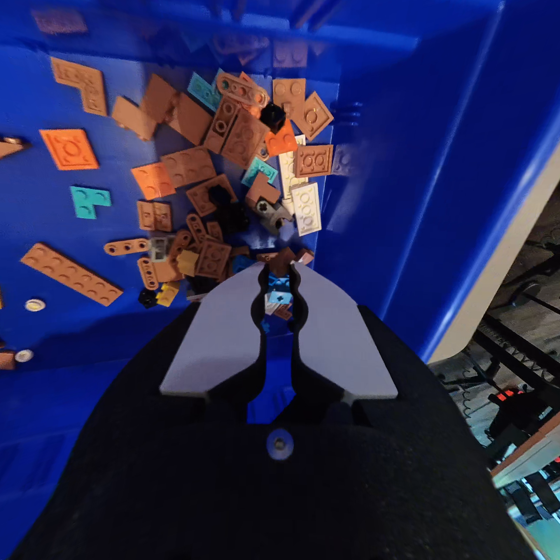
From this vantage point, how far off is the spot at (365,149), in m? 0.112
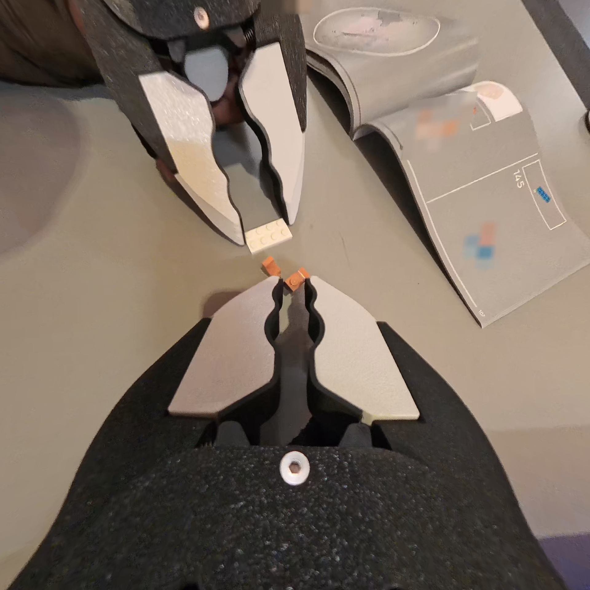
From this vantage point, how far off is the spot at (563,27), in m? 0.272
